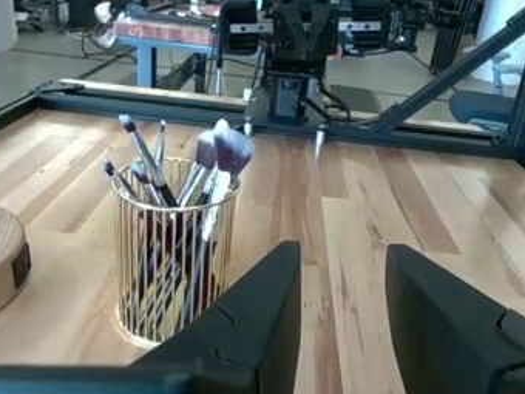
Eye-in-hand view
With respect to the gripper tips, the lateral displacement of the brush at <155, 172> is 10.4 cm to the left.
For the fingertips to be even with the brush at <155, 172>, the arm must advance 19.0 cm.
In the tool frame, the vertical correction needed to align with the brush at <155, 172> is 4.2 cm down.
